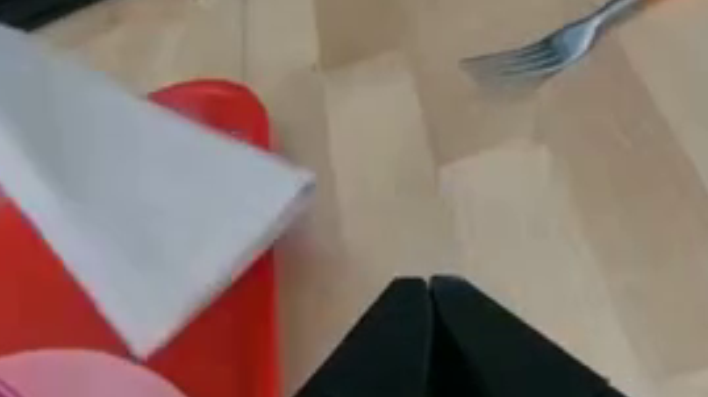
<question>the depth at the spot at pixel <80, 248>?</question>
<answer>10.6 inches, roughly.</answer>
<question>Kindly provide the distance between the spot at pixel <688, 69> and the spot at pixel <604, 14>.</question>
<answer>That's roughly 2.2 inches.</answer>
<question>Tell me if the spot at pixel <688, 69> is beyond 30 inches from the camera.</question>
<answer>no</answer>
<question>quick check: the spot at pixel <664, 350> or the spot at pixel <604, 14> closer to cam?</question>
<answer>Looks like the spot at pixel <664, 350>.</answer>
